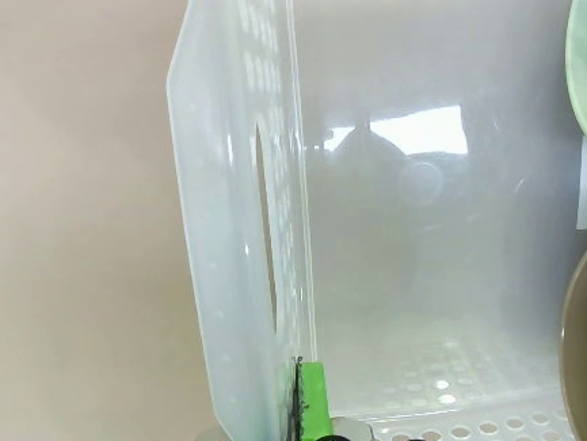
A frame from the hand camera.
Query: How far back from the lens is the spot at pixel column 435, row 274? Use m.
Result: 0.215
Query: Which of these two is further from the camera: the spot at pixel column 23, row 16, the spot at pixel column 82, row 281?
Result: spot at pixel column 82, row 281
Query: Between the spot at pixel column 486, row 71 and the spot at pixel column 182, row 84, which is nearer the lens?
Result: spot at pixel column 182, row 84
Query: Please give distance of the spot at pixel column 434, row 162 from the spot at pixel column 435, row 274. Use m.
Result: 0.051
Query: What is the distance between the camera and the spot at pixel column 434, row 162? Use m.
Result: 0.201
